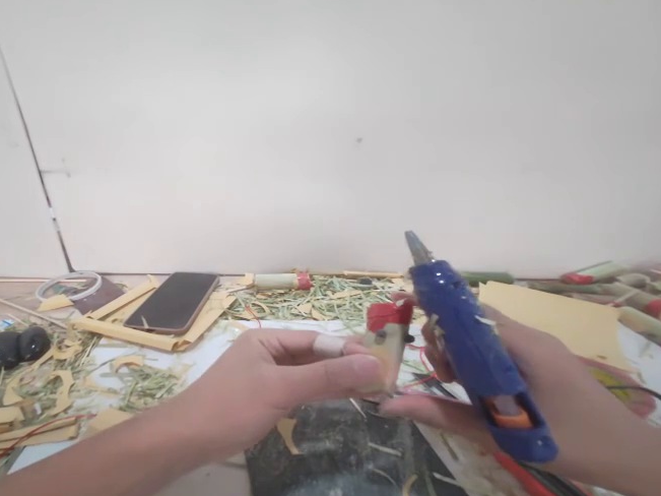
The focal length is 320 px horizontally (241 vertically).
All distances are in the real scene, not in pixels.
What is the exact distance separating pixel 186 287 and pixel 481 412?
375 millimetres

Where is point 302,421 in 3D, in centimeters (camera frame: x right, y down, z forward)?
(-2.4, 19.0, 25.9)

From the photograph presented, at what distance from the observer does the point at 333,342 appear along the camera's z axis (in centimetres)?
18.5

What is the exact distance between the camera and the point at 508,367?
0.15 meters

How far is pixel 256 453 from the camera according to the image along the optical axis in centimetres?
22.7

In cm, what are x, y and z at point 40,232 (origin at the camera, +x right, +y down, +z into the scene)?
(-41.3, -3.1, 37.7)

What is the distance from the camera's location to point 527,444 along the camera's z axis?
0.468 feet

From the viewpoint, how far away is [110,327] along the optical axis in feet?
1.04

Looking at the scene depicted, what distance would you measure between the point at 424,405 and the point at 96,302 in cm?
40.6

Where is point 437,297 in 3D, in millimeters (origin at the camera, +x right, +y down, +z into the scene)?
(45, 29, 156)

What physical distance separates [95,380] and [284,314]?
0.22 metres

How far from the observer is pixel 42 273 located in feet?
1.32

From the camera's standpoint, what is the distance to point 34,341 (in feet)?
0.89

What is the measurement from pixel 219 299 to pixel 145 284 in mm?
126

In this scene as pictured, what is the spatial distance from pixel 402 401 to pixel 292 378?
2.38 inches

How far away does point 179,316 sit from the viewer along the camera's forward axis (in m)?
0.35

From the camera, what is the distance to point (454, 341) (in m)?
0.15
